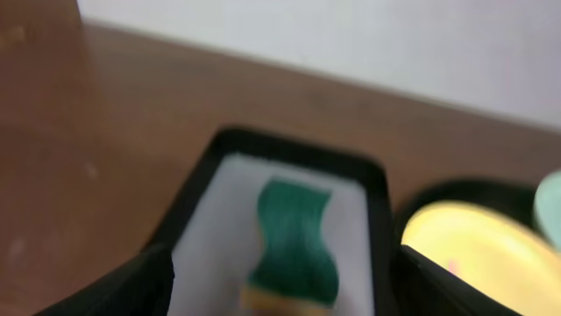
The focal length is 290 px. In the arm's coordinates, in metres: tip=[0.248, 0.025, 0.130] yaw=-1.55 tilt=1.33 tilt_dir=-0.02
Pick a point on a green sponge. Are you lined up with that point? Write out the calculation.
Green sponge: at (294, 272)
Where the gripper would land if it went straight down: below the image
Error right in the image ≈ 0.028 m
Error up in the image ≈ 0.056 m
Image right, in the arm's axes = (cos(yaw), sin(yaw)) = (cos(-1.55), sin(-1.55)) = (0.021, -1.000)
Image up, in the arm's axes = (-sin(yaw), cos(yaw)) = (1.000, 0.021)
Move = error right · image right + error up · image up = 0.028 · (0.021, -1.000) + 0.056 · (1.000, 0.021) = (0.057, -0.027) m
Target = tip + move = (0.248, 0.025) + (0.057, -0.027) = (0.305, -0.002) m
Length of the move = √(0.057² + (-0.027)²) = 0.063 m
Lined up (within 0.02 m)? 0.063 ≥ 0.02, so no
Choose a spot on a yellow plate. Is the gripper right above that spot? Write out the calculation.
Yellow plate: at (479, 245)
Where the gripper would land if it went straight down: below the image
Error right in the image ≈ 0.230 m
Error up in the image ≈ 0.115 m
Image right, in the arm's axes = (cos(yaw), sin(yaw)) = (cos(-1.55), sin(-1.55)) = (0.021, -1.000)
Image up, in the arm's axes = (-sin(yaw), cos(yaw)) = (1.000, 0.021)
Move = error right · image right + error up · image up = 0.230 · (0.021, -1.000) + 0.115 · (1.000, 0.021) = (0.120, -0.228) m
Target = tip + move = (0.248, 0.025) + (0.120, -0.228) = (0.368, -0.203) m
Length of the move = √(0.120² + (-0.228)²) = 0.258 m
Lined up (within 0.02 m)? 0.258 ≥ 0.02, so no
